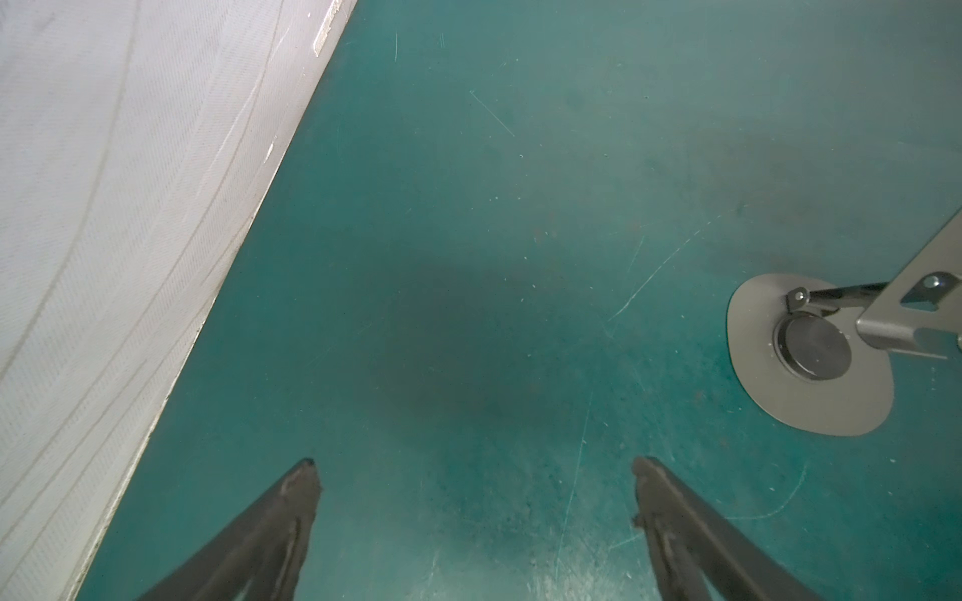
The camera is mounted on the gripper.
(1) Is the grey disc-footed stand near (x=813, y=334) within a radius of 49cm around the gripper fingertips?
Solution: yes
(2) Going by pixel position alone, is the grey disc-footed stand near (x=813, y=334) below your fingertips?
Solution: no
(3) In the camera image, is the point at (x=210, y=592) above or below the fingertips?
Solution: below
